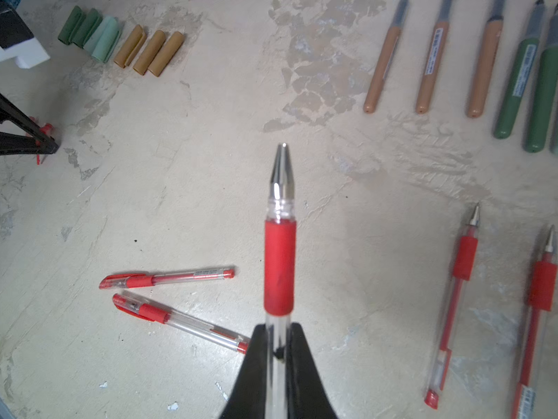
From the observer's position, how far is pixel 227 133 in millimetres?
254

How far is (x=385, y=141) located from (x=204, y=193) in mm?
182

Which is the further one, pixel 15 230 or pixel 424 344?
pixel 15 230

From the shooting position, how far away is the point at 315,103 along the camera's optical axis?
0.772 feet

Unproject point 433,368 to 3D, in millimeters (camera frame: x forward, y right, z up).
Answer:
(170, 110, -106)

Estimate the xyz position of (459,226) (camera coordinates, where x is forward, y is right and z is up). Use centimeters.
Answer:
(18.5, 14.0, -1.2)

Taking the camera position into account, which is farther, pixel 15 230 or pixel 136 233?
pixel 15 230

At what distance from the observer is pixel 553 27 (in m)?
0.186

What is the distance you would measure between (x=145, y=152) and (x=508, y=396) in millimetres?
378

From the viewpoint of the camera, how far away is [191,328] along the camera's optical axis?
8.60 inches

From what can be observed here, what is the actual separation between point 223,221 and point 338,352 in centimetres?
14.6

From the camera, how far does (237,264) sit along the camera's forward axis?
222 millimetres

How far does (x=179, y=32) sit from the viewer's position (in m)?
0.290

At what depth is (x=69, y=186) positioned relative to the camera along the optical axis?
0.979 feet

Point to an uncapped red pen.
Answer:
(280,268)

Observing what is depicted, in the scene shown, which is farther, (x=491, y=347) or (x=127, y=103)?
(x=127, y=103)

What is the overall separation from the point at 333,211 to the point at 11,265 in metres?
0.402

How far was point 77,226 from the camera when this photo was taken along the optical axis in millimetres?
282
